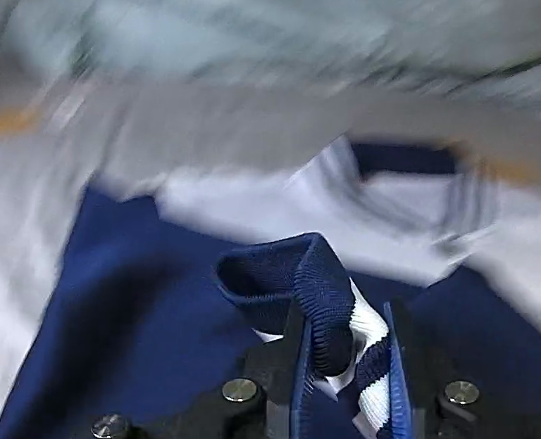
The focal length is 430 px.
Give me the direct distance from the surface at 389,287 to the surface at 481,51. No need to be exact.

Approximately 515 millimeters.

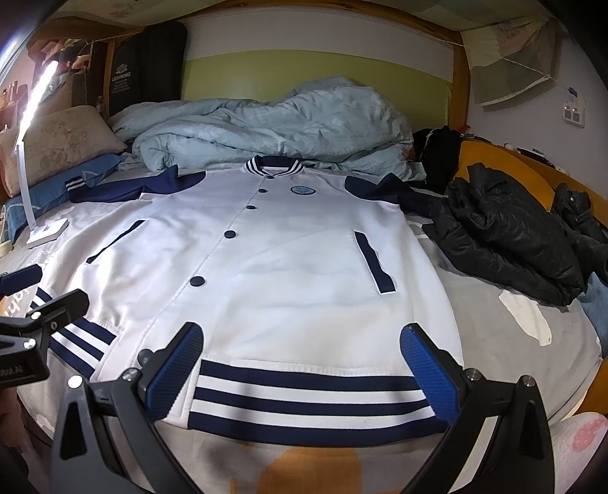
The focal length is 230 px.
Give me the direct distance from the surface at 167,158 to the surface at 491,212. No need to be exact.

Approximately 929 millimeters.

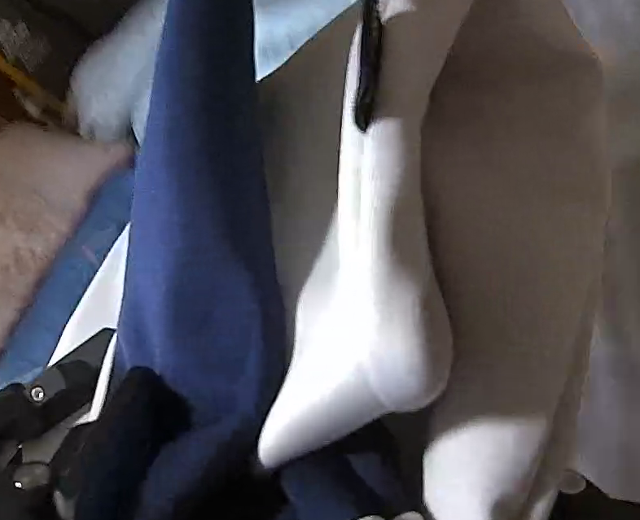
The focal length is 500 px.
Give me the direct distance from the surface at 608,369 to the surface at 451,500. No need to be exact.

Approximately 154 millimeters.

